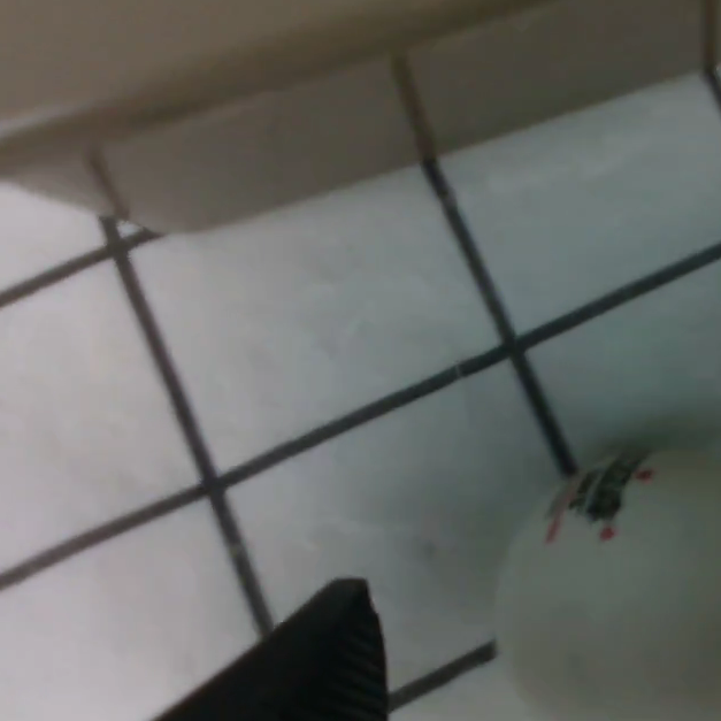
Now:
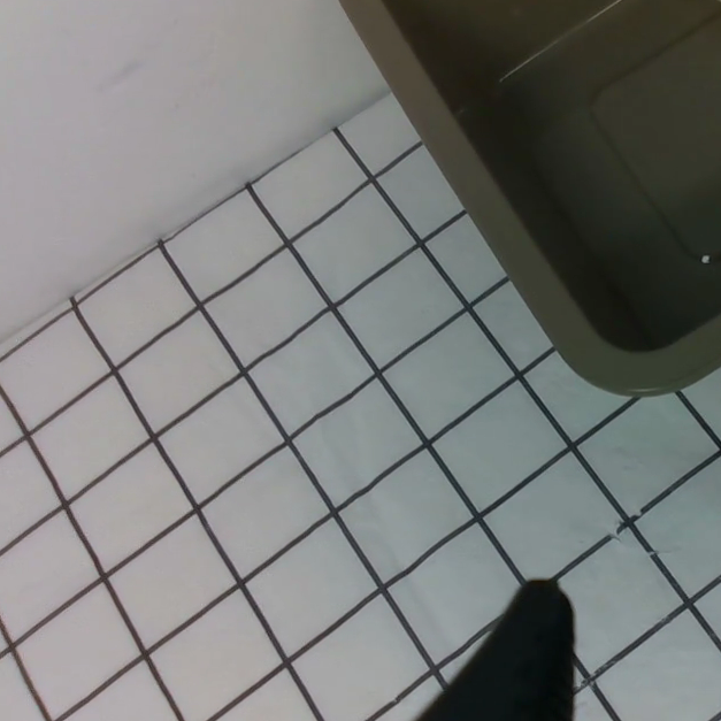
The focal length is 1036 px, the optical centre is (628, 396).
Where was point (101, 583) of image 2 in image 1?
out of view
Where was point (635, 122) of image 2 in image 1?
out of view
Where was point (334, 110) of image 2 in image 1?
out of view
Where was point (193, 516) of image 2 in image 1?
out of view
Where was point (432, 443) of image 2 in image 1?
out of view
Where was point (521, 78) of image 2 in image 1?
out of view
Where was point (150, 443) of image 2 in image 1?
out of view
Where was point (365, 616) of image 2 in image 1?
out of view
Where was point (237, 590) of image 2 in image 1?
out of view
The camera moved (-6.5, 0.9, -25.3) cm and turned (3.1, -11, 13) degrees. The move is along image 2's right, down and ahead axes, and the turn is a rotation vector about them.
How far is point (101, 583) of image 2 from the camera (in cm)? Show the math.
Match in image 1: out of view, so can't triangulate
Depth ~ 43.9 cm
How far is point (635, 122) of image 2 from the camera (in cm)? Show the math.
Match in image 1: out of view, so can't triangulate
Depth ~ 45.8 cm
